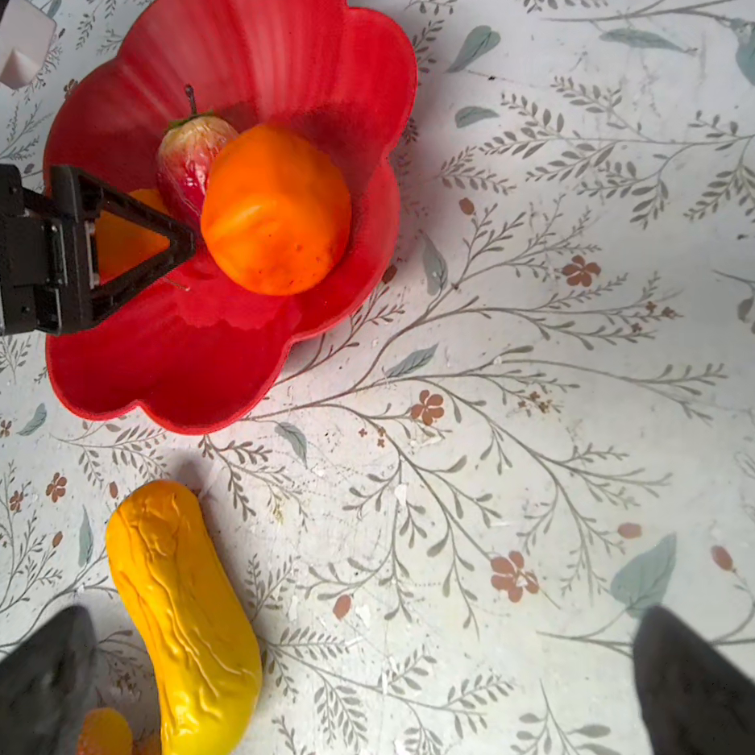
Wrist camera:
### Suppose the image is mirrored top-to-bottom; is the yellow fruit at [165, 567] then positioned lower in it than the large orange at [278, 197]?
no

### With 12 o'clock as straight ahead, which is closer to the direction of the yellow fruit at [165, 567] for a viewer at the camera looking where it looks: 3 o'clock or 9 o'clock?
9 o'clock

